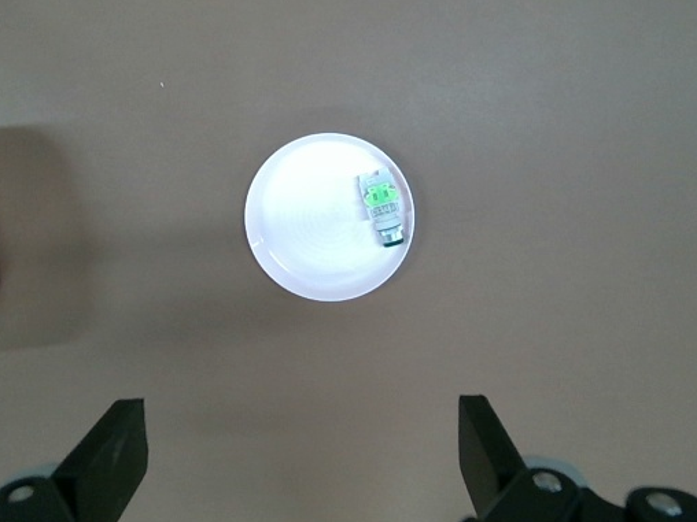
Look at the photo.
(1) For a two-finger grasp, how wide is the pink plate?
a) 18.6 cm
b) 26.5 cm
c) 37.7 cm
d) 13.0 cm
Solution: a) 18.6 cm
